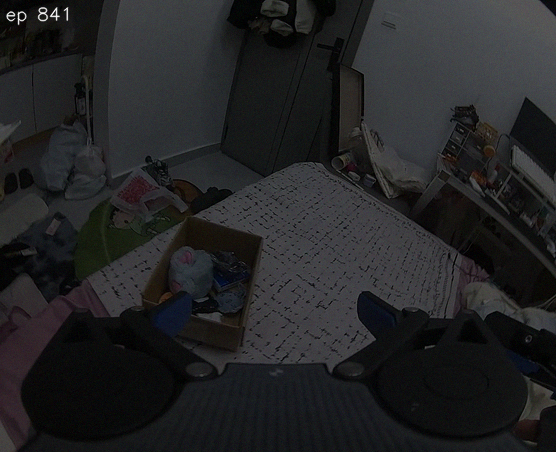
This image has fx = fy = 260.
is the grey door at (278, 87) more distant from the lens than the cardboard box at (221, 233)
yep
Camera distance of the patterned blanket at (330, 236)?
66.6 centimeters
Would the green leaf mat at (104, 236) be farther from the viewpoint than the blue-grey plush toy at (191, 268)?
yep
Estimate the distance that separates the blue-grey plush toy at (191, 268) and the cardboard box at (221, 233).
9.9 centimeters
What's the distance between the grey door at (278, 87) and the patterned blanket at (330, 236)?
120.4 centimeters
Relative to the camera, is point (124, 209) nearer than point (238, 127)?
yep
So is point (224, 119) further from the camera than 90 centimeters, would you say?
yep
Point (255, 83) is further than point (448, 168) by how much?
71.9 centimeters
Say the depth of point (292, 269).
56.2 centimeters
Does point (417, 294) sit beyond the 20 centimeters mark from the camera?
yep
